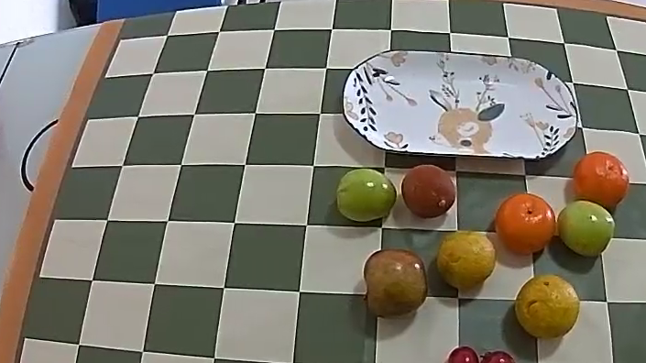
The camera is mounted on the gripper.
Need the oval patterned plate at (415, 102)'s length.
About 28.2 cm
